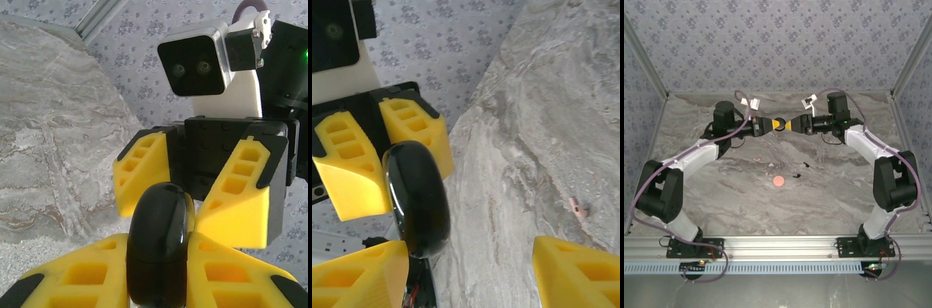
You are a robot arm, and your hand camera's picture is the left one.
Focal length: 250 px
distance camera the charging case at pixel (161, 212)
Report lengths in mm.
82
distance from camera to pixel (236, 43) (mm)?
140
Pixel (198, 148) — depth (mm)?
183
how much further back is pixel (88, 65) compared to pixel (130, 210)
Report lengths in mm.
490
